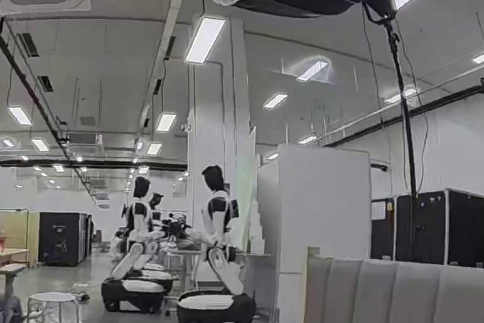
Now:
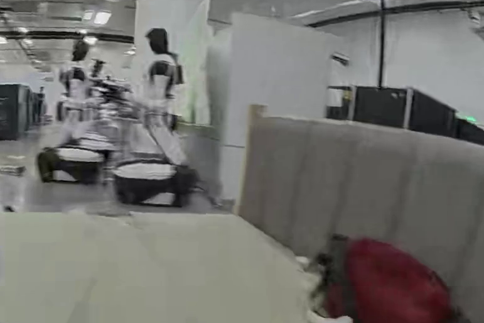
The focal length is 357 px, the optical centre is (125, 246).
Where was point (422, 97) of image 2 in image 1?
[458, 195]
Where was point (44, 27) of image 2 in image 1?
[100, 157]
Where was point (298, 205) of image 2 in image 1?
out of view
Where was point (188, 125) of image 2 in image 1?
[244, 255]
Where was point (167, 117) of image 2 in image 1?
[226, 250]
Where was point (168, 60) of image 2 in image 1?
[224, 196]
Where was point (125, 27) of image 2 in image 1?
[175, 155]
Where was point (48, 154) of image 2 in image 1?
[112, 285]
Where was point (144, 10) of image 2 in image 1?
[195, 142]
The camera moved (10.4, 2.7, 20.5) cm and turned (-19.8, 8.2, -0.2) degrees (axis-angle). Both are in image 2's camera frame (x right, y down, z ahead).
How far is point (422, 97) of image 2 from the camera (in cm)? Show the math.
Match in image 1: (458, 195)
Lens distortion: too large to triangulate
Estimated depth: about 267.7 cm
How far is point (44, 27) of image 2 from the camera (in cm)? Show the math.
Match in image 1: (100, 157)
Lens distortion: too large to triangulate
Estimated depth: about 704.9 cm
